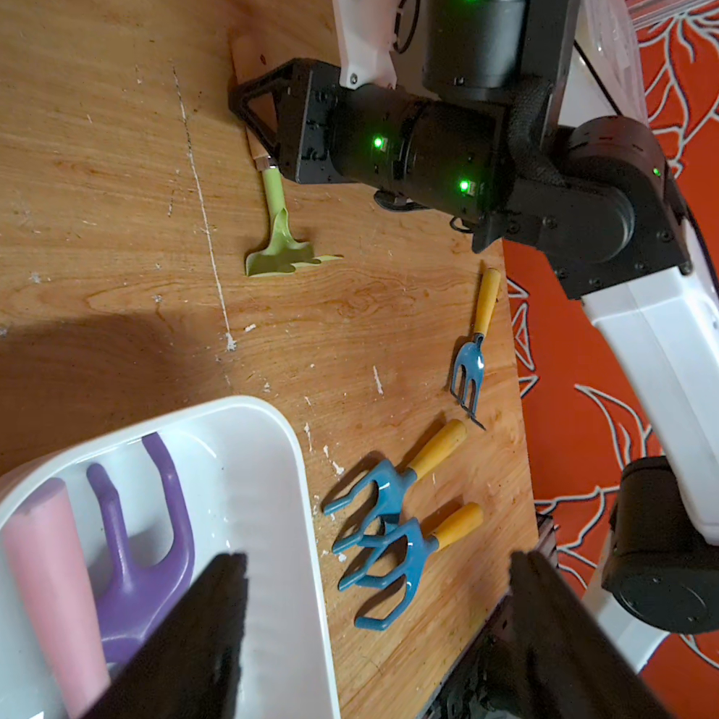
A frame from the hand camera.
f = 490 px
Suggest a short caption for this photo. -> A robot arm handles toy-like garden tools on a wooden tabletop.
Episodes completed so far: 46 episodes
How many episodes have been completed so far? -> So far, 46 episodes have been completed.
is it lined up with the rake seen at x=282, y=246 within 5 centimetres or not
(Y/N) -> N
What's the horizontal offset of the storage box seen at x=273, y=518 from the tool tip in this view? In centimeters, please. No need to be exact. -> left by 6 centimetres
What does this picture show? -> A black and white robot arm reaches over a wooden table with small garden hand tools scattered on it and a white bin at the lower left.
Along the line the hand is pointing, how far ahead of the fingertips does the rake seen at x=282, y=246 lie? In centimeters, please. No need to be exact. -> around 29 centimetres
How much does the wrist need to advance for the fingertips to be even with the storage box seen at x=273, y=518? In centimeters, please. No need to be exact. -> around 14 centimetres
